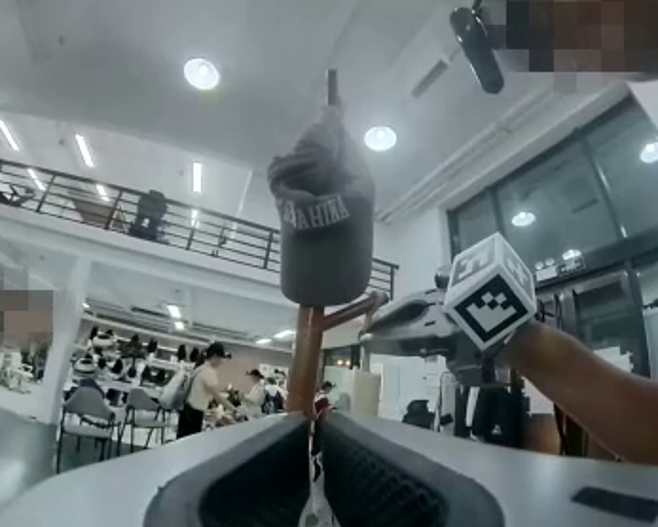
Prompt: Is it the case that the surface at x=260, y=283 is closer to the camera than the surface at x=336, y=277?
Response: no

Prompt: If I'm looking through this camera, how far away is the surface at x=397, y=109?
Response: 374 cm

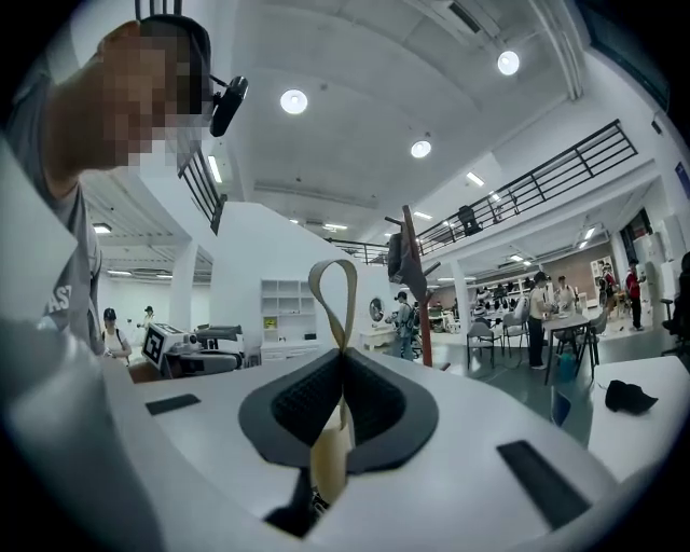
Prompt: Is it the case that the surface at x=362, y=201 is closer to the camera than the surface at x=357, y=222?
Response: yes

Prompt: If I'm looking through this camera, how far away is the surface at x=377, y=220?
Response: 604 cm

